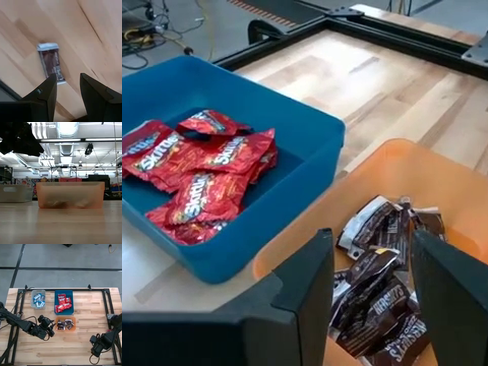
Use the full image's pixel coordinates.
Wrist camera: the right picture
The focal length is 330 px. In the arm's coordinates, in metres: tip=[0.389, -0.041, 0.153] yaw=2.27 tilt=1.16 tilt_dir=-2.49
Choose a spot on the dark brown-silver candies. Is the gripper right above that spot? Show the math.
Dark brown-silver candies: at (377, 290)
Going straight down, the gripper lands at: (345, 351)
Offset right in the image ≈ 0.028 m
Offset up in the image ≈ 0.057 m
Image right, in the arm's axes = (cos(yaw), sin(yaw)) = (cos(2.27), sin(2.27)) = (-0.644, 0.765)
Image up, in the arm's axes = (-sin(yaw), cos(yaw)) = (-0.765, -0.644)
Move = offset right × image right + offset up × image up = 0.028 × (-0.644, 0.765) + 0.057 × (-0.765, -0.644) = (-0.062, -0.015) m
Goal = tip + move = (0.389, -0.041) + (-0.062, -0.015) = (0.327, -0.056) m
Length of the move = √((-0.062)² + (-0.015)²) = 0.064 m
Lined up (within 0.02 m)? 0.064 ≥ 0.02, so no
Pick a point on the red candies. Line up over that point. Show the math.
Red candies: at (198, 167)
Going straight down, the gripper lands at: (345, 351)
Offset right in the image ≈ -0.142 m
Offset up in the image ≈ 0.186 m
Image right, in the arm's axes = (cos(yaw), sin(yaw)) = (cos(2.27), sin(2.27)) = (-0.644, 0.765)
Image up, in the arm's axes = (-sin(yaw), cos(yaw)) = (-0.765, -0.644)
Move = offset right × image right + offset up × image up = -0.142 × (-0.644, 0.765) + 0.186 × (-0.765, -0.644) = (-0.051, -0.228) m
Goal = tip + move = (0.389, -0.041) + (-0.051, -0.228) = (0.338, -0.269) m
Length of the move = √((-0.051)² + (-0.228)²) = 0.234 m
Lined up to begin with (within 0.02 m)? 0.234 ≥ 0.02, so no
